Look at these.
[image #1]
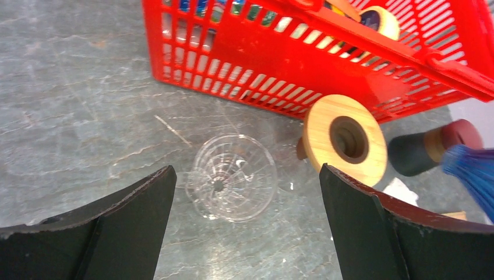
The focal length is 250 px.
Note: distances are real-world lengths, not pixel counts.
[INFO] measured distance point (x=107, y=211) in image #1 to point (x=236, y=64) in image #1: 25.7 cm
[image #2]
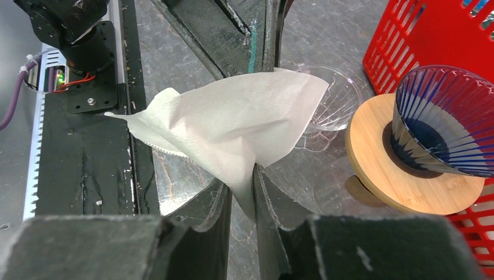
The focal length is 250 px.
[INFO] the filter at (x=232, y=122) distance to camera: 9.5 cm
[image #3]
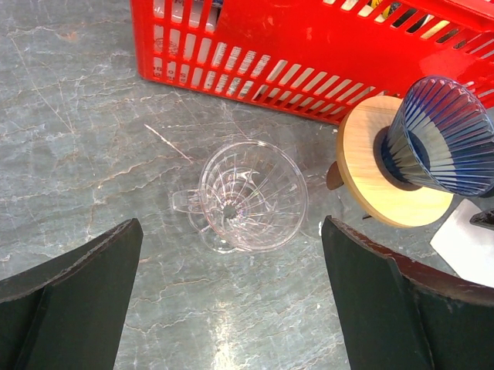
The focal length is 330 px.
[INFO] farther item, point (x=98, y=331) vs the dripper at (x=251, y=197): The dripper at (x=251, y=197)
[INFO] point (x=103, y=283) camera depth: 10.4 cm
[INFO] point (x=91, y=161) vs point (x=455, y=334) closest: Point (x=455, y=334)
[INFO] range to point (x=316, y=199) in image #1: 42.9 cm
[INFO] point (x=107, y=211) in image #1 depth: 8.1 cm
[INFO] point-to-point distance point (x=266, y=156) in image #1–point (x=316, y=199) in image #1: 16.3 cm
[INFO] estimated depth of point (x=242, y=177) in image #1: 36.4 cm
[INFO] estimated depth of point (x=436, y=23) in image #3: 26.0 cm
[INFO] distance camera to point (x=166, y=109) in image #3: 38.8 cm
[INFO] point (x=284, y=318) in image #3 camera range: 36.4 cm
